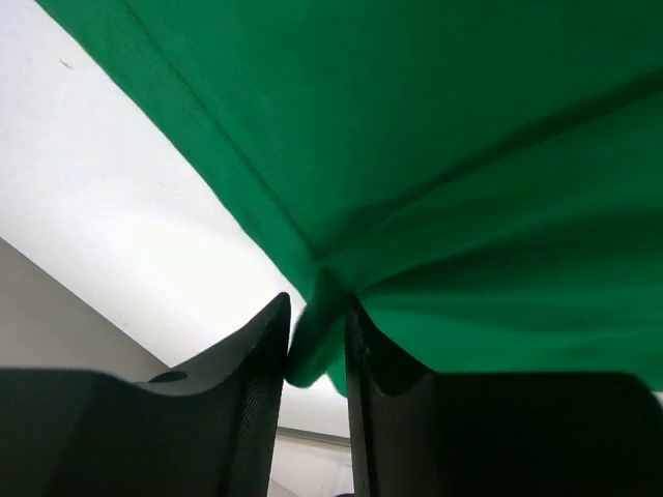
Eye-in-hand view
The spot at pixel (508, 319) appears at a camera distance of 14.0 cm.
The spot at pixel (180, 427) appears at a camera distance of 5.0 cm.
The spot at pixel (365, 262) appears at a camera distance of 13.8 cm.
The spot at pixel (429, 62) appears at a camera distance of 8.9 cm.
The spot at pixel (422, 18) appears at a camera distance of 8.3 cm.
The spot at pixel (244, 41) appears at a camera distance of 9.8 cm.
